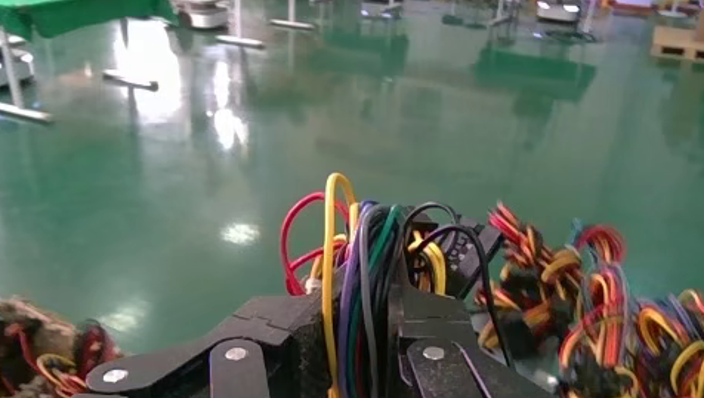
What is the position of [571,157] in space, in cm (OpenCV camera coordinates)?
(121.3, -22.2, 366.3)

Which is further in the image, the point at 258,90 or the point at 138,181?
the point at 258,90

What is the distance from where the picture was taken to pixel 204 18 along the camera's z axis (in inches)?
246.16

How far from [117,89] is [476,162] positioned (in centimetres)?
241.4

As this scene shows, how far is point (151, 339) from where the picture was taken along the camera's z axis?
6.593 feet

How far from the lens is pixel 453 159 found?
3.559 m

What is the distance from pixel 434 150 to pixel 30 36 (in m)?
2.320

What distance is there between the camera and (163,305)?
2177 millimetres

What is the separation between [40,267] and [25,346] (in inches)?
78.70

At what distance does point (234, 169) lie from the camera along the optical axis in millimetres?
3212

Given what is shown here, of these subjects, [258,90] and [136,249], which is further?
[258,90]

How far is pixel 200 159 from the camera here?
10.893 feet

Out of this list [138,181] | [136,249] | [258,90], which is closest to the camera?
[136,249]

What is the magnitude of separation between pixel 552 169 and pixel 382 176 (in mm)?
940

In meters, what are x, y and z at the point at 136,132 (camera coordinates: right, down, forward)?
(-1.211, -0.370, 3.624)

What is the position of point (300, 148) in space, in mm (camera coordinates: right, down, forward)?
(-277, -263, 3493)

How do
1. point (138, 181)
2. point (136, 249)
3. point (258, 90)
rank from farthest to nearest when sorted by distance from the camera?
point (258, 90) → point (138, 181) → point (136, 249)

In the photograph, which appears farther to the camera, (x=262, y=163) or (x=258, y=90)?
(x=258, y=90)

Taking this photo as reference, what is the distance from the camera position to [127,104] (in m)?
4.029

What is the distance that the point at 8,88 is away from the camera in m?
4.283

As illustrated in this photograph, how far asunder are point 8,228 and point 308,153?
1519mm

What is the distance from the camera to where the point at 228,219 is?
2750mm

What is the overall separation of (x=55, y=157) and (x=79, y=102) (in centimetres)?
88.5
